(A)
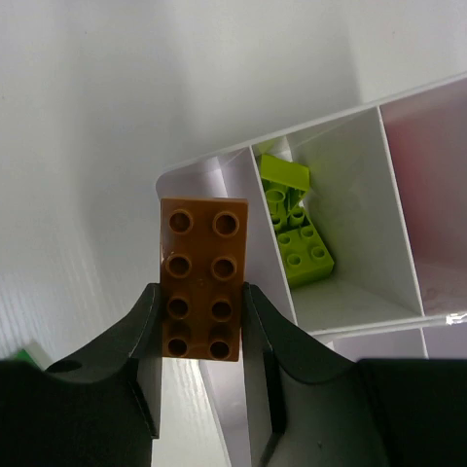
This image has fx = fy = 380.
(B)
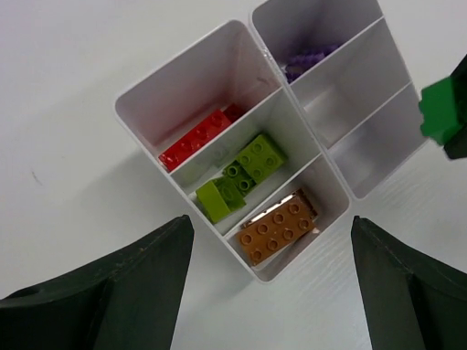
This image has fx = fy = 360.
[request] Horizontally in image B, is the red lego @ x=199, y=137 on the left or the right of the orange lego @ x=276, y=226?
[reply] left
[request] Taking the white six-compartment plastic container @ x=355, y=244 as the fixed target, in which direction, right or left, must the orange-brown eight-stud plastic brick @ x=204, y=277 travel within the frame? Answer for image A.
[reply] right
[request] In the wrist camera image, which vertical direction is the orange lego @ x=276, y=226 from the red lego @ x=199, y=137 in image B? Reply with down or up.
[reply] down
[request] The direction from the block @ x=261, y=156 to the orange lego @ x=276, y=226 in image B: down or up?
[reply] down
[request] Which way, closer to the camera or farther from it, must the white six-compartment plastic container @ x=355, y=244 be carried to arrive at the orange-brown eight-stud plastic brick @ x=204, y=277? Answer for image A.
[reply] closer
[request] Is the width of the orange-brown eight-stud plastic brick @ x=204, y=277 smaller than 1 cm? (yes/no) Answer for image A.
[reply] No.
